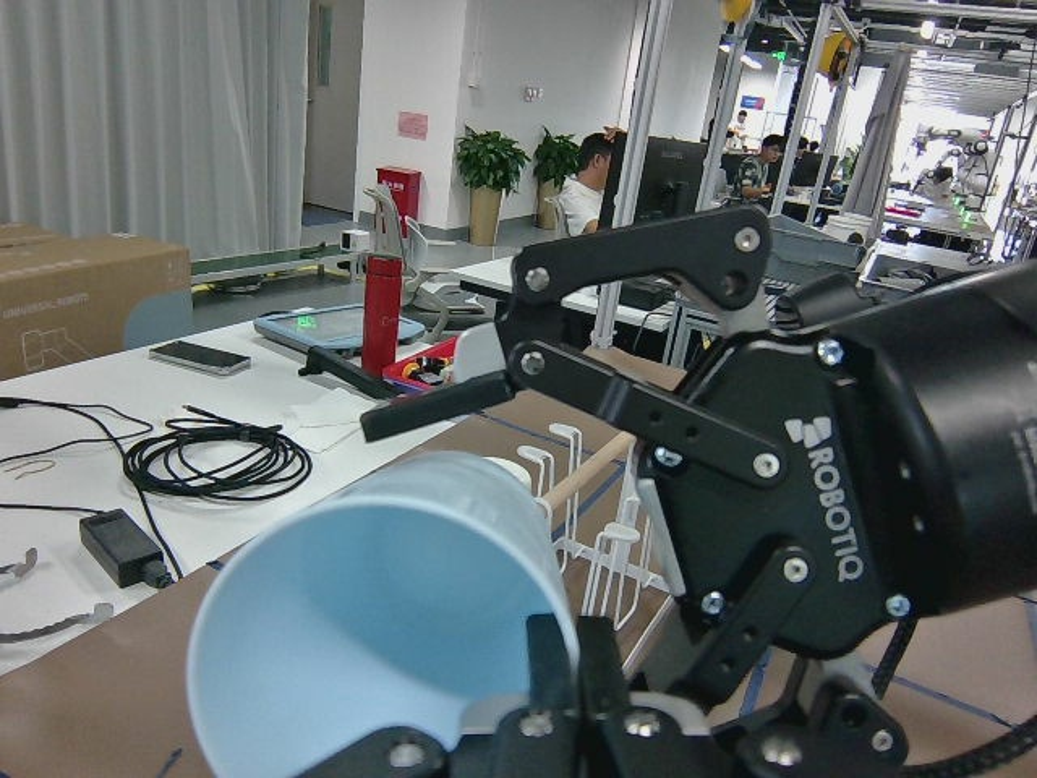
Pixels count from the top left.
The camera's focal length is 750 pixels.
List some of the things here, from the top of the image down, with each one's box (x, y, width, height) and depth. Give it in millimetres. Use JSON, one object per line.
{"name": "red cylinder", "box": [361, 256, 42, 122], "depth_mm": 1321}
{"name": "blue tablet device", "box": [253, 303, 172, 49], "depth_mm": 1518}
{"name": "red box", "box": [382, 337, 75, 55], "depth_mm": 1327}
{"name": "smartphone", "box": [149, 340, 102, 36], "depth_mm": 1329}
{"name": "black coiled cable", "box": [123, 405, 190, 97], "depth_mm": 1022}
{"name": "black power adapter", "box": [79, 509, 93, 79], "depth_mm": 786}

